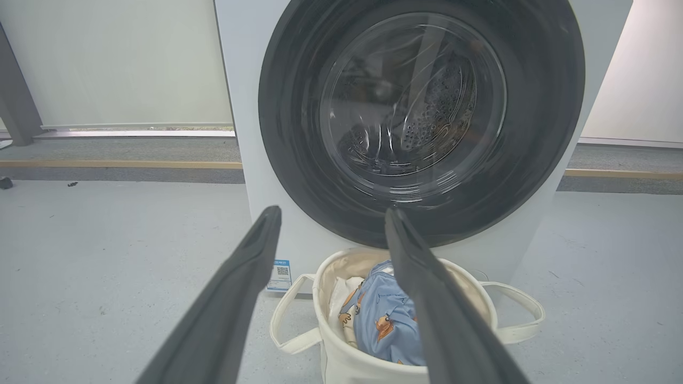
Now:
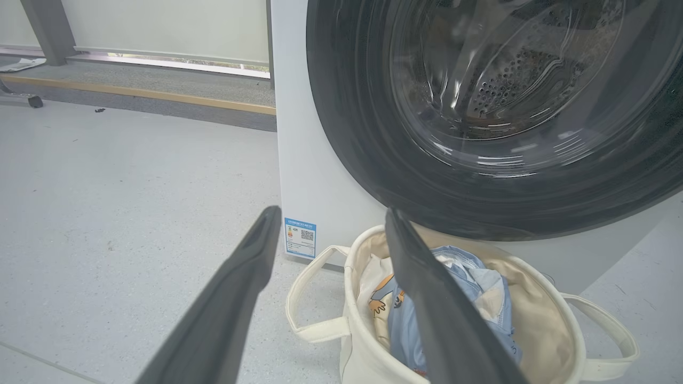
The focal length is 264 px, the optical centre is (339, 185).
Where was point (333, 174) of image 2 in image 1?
[296, 217]
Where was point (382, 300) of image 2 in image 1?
[348, 312]
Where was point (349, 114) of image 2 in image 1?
[300, 172]
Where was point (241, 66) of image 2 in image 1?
[207, 128]
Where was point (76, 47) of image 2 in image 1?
[43, 126]
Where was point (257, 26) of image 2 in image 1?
[220, 92]
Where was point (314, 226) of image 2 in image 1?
[287, 262]
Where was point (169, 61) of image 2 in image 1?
[138, 130]
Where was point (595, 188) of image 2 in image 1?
[480, 199]
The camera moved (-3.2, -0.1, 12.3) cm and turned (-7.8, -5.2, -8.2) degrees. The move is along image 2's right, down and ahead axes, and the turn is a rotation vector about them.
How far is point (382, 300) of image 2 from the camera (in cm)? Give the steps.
Same point in image 1: (348, 312)
Lens distortion: small
Without the rotation = (348, 312) rotated by (7.8, 5.2, 8.2) degrees = (356, 272)
Parallax in y = 272 − 300 = -28 px
Pixels from centre = 272 − 185 = 87 px
Depth = (focal length × move down − pixels from centre × move ahead) ÷ parallax = (264 × (-0.1) − 87 × 12.3) ÷ (-28) = (-26.4 − 1070.1) ÷ (-28) = -1096.5 ÷ (-28) = 39.2 cm
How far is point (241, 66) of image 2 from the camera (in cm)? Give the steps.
Same point in image 1: (207, 128)
Lens distortion: small
Without the rotation = (207, 128) rotated by (7.8, 5.2, 8.2) degrees = (243, 75)
Parallax in y = 75 − 66 = 9 px, too small to triangulate
Estimated depth ≈ 134.8 cm
